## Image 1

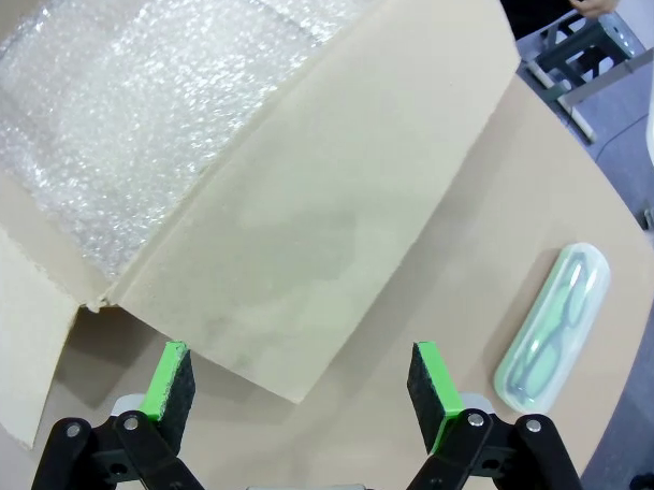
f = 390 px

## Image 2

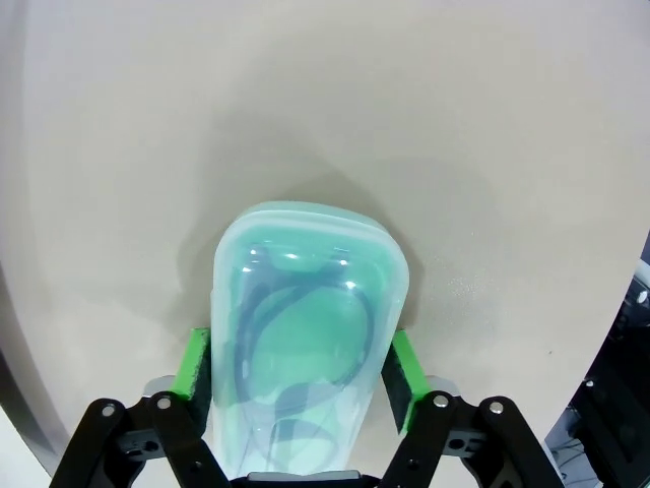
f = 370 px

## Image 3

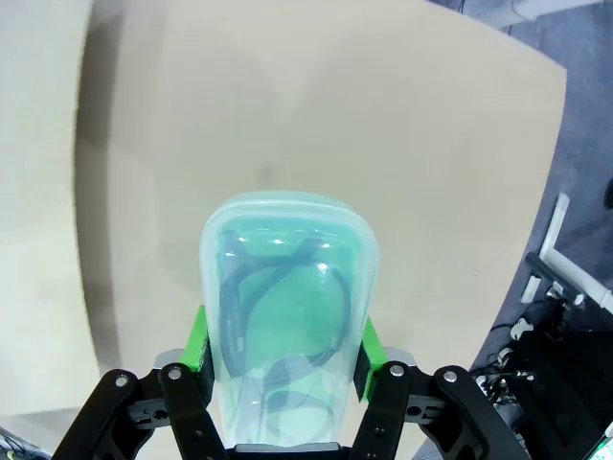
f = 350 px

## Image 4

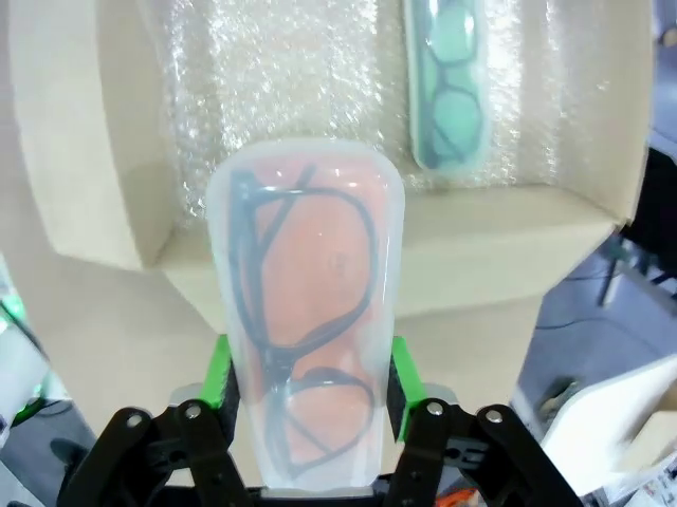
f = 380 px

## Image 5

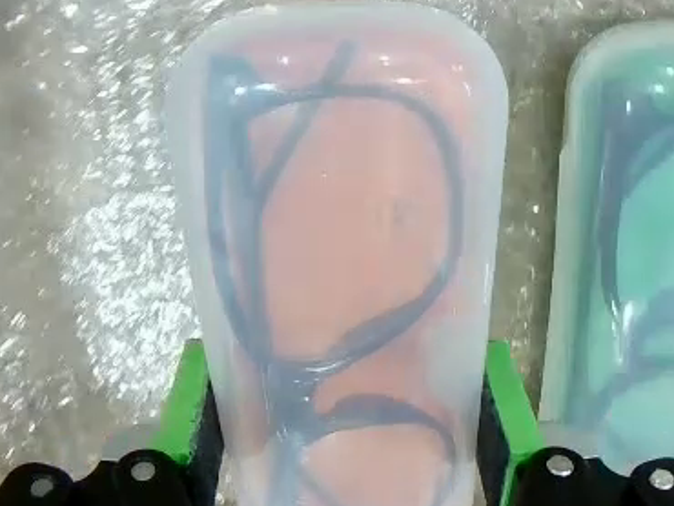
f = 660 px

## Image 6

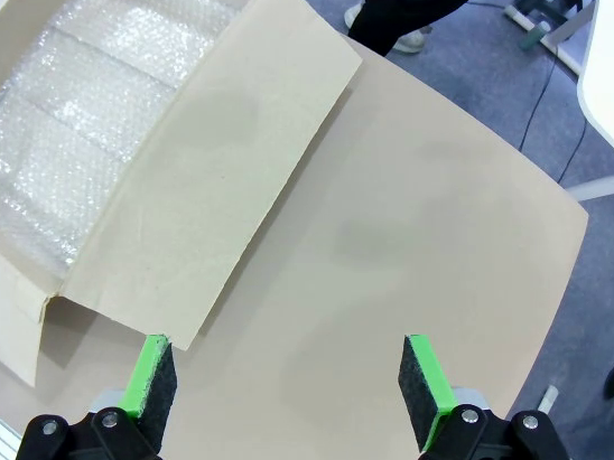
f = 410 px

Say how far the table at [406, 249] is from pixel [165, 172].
25.5 cm.
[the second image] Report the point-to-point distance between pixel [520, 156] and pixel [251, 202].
10.1 cm.
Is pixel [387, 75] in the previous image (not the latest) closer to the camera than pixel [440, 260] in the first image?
Yes.
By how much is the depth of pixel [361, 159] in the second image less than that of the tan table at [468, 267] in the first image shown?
16.8 cm.
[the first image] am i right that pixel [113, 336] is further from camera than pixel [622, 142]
No.
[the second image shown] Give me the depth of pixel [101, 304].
14.3 cm.
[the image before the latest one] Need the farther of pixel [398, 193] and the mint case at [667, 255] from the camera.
The mint case at [667, 255].
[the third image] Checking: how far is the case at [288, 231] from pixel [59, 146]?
17.4 cm.
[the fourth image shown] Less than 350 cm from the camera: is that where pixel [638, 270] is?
Yes.
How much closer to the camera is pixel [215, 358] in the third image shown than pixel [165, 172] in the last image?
17.8 cm.
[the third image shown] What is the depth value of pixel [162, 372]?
9.6 cm.
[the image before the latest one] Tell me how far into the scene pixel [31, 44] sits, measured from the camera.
15.6 cm.
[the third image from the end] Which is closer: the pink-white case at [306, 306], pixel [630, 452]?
The pink-white case at [306, 306].
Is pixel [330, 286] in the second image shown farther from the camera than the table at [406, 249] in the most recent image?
No.
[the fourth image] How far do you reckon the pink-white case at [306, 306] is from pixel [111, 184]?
14.9 cm.
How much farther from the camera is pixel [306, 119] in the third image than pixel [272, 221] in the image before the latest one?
9.5 cm.
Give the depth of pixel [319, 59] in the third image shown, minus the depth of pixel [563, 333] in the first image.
-7.9 cm.
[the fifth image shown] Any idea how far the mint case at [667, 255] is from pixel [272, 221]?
10.1 cm.
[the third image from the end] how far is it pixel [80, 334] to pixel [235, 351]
34.3 cm.
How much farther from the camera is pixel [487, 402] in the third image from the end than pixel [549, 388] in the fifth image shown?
29.9 cm.
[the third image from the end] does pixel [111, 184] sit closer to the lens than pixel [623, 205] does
Yes.
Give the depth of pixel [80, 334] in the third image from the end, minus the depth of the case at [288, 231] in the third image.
24.5 cm.
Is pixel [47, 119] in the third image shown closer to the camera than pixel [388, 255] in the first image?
Yes.
